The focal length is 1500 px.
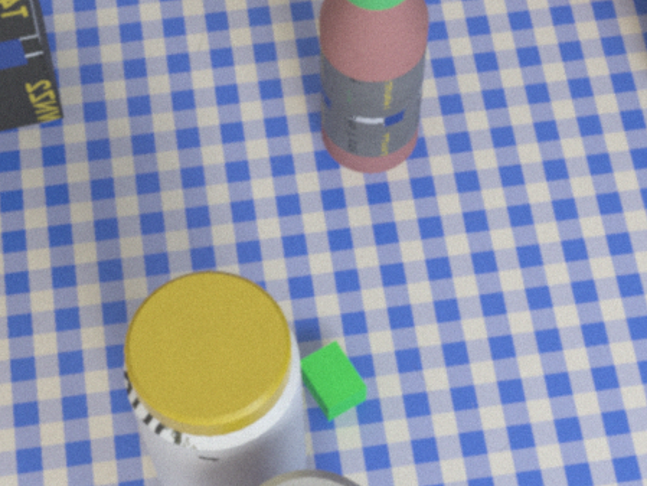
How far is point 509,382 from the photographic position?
636 mm

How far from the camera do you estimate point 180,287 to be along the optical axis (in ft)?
1.656

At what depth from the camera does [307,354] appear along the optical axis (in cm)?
64.2

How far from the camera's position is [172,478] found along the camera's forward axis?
0.548 metres

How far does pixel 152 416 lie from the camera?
503 millimetres

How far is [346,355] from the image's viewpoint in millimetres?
642

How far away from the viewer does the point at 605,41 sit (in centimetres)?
71.1

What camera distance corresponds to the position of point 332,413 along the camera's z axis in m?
0.622
